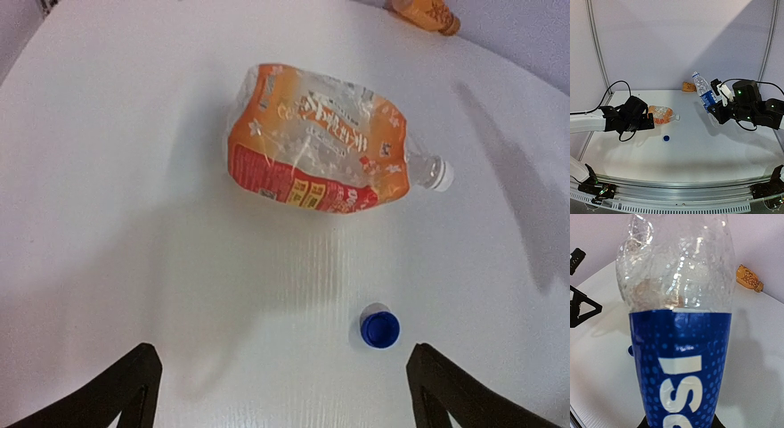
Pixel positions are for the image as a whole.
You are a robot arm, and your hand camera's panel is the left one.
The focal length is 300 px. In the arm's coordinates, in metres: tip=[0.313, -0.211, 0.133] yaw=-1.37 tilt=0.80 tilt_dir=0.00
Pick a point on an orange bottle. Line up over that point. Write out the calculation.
Orange bottle: at (312, 152)
Where the gripper would land: (247, 337)
Offset right in the picture ≈ 0.037 m
Offset up in the picture ≈ 0.130 m
Picture right, in the arm's axes = (cos(yaw), sin(yaw)) = (cos(-1.37), sin(-1.37)) = (0.199, -0.980)
Picture up, in the arm's axes = (-sin(yaw), cos(yaw)) = (0.980, 0.199)
Move = offset right × picture right + offset up × picture up = 0.037 × (0.199, -0.980) + 0.130 × (0.980, 0.199) = (0.135, -0.010) m
New position = tip + move = (0.313, -0.211) + (0.135, -0.010) = (0.448, -0.221) m
Length of the move = √(0.135² + (-0.010)²) = 0.135 m
Lined up to begin with (within 0.02 m)? 0.135 ≥ 0.02, so no
